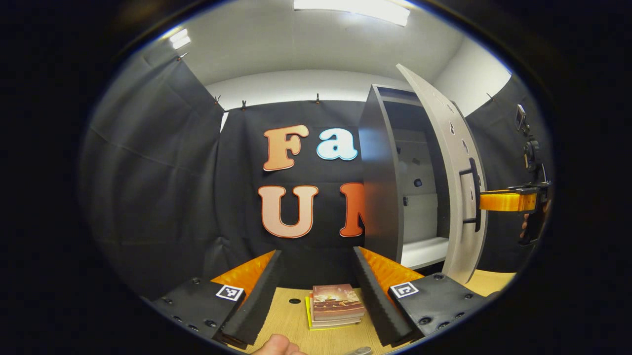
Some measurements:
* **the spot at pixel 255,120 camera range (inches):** 38.2
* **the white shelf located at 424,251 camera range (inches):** 14.6
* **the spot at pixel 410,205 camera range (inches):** 22.6
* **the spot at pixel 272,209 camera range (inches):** 30.5
